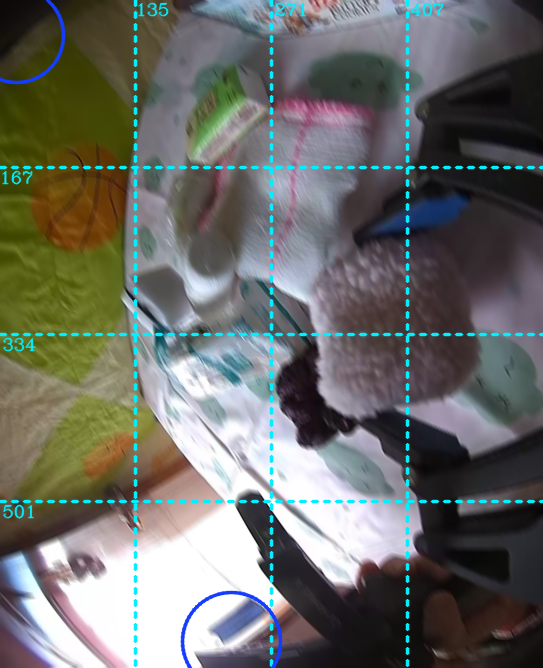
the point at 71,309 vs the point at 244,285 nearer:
The point at 244,285.
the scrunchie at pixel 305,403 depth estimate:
14.6 centimeters.
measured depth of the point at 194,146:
14.4 centimeters.
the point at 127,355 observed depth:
45.5 centimeters.
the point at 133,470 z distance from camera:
66.4 centimeters.
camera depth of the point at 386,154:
9.5 centimeters.
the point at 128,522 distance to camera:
54.2 centimeters.
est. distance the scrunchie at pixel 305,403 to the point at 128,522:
79.7 centimeters.
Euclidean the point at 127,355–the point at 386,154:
50.7 centimeters.
